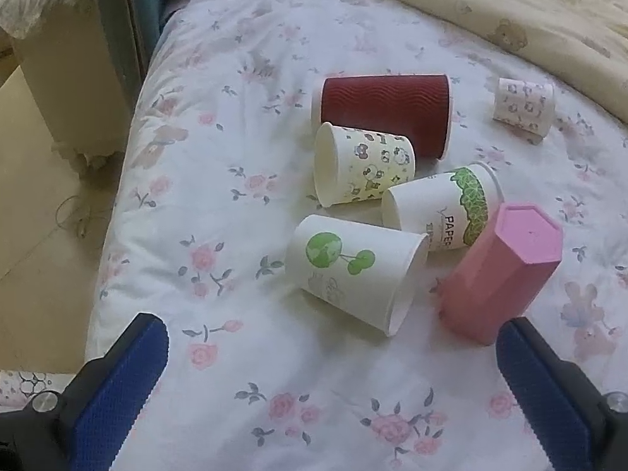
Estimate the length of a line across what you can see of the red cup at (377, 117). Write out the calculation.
Actual size ≈ 12.9 cm
Endpoints: (312, 118), (452, 116)
Apparent size = √((452 − 312)² + (118 − 116)²) = 140 px
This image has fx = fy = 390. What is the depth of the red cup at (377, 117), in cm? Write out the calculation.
Distance from the camera = focal length × actual size / apparent size = 390 × 12.9 / 140 = 35.9 cm
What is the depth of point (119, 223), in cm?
29.5
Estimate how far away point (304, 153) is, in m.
0.37
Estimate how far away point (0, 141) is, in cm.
109.1
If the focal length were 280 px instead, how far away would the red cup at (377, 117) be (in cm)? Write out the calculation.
Distance from the camera = focal length × actual size / apparent size = 280 × 12.9 / 140 = 25.8 cm
